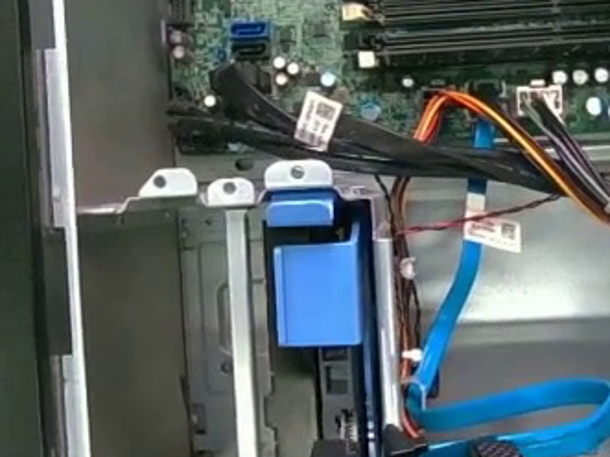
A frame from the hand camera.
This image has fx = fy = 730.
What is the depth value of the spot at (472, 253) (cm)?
27.3
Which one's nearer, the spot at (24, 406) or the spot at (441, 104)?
spot at (24, 406)
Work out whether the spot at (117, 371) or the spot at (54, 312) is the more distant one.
spot at (117, 371)
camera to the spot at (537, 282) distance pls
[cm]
33.8
